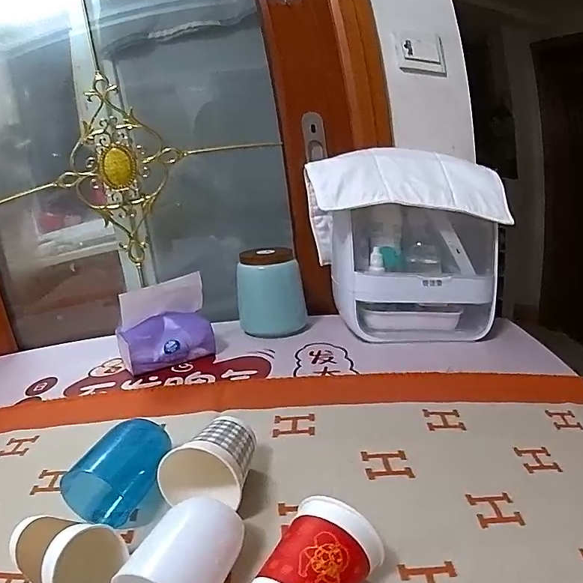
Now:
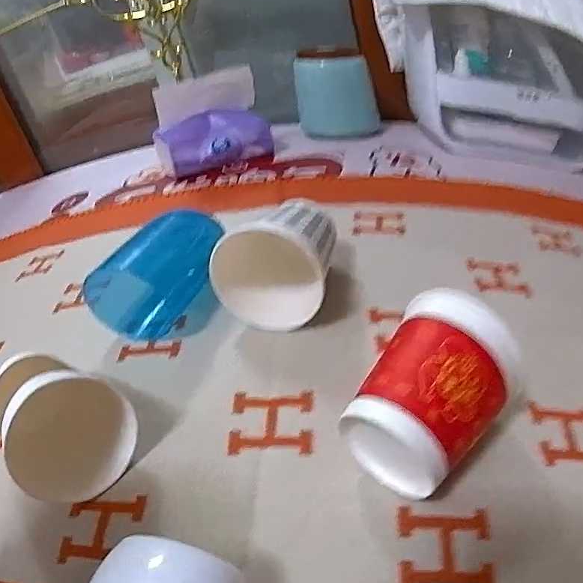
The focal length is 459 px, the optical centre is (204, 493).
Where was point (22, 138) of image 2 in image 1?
[1, 308]
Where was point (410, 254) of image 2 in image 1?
[316, 451]
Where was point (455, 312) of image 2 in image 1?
[328, 511]
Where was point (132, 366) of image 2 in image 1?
hidden
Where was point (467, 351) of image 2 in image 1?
[334, 539]
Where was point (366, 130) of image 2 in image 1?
[295, 327]
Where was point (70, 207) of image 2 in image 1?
[41, 391]
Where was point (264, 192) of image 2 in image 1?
[205, 395]
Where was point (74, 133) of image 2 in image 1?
[47, 314]
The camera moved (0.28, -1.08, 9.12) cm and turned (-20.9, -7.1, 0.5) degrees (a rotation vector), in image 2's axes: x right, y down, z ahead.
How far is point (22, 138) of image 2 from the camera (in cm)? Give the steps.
In image 1: (1, 308)
Lens distortion: too large to triangulate
Estimated depth ≈ 59.9 cm
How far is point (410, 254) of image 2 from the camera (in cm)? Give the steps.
In image 1: (316, 451)
Lens distortion: too large to triangulate
Estimated depth ≈ 29.3 cm
